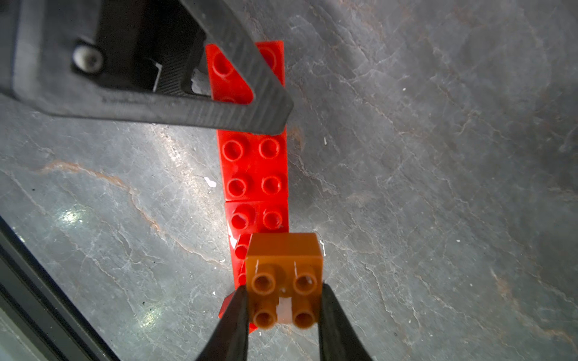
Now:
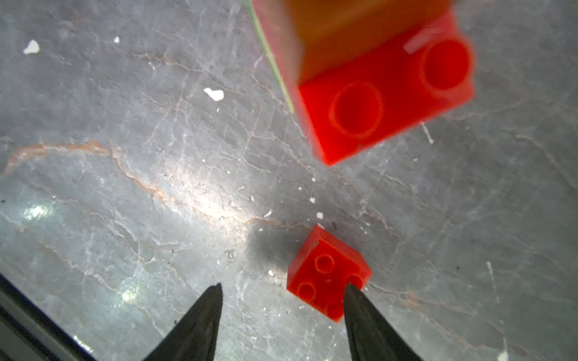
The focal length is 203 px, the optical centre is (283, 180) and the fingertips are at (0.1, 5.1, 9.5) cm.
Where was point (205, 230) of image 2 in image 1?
[180, 256]
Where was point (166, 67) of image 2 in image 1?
[183, 154]
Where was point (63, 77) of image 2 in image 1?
[107, 129]
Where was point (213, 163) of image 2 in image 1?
[197, 221]
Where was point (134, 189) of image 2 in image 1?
[139, 217]
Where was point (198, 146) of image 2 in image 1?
[190, 208]
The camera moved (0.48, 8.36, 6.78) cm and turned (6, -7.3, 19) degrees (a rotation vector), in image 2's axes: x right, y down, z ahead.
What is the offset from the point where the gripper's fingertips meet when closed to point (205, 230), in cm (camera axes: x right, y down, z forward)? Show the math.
Match in image 1: (180, 256)
Lens distortion: small
Corrected for the turn = (180, 256) rotated by (-6, 7.3, -19) degrees = (239, 303)
Shift in y = 303 - 230 = 73 px
Pixels from centre = 303 - 180 = 123 px
Depth = (focal length * move down - pixels from centre * move ahead) / shift = (203 * 8.36 - 123 * 6.78) / 73 = (1697.08 - 833.94) / 73 = 863.14 / 73 = 11.8 cm
Right of the camera ~ -4.6 cm
Down from the camera ~ 2.7 cm
From the fingertips = (right, down, depth) - fingertips = (-4.6, 2.7, 11.8) - (0.1, 5.1, 9.5) = (-4.7, -2.4, 2.3) cm
Between the fingers? no
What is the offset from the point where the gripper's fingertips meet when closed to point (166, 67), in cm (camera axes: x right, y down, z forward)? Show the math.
Match in image 1: (183, 154)
Lens distortion: small
Corrected for the turn = (183, 154) rotated by (-6, 7.3, -19) degrees = (214, 204)
Shift in y = 204 - 67 = 137 px
Pixels from centre = 204 - 180 = 24 px
Depth = (focal length * move down - pixels from centre * move ahead) / shift = (203 * 8.36 - 24 * 6.78) / 137 = (1697.08 - 162.72) / 137 = 1534.36 / 137 = 11.2 cm
Right of the camera ~ -6.5 cm
Down from the camera ~ -5.8 cm
From the fingertips = (right, down, depth) - fingertips = (-6.5, -5.8, 11.2) - (0.1, 5.1, 9.5) = (-6.6, -10.9, 1.7) cm
Between the fingers? no
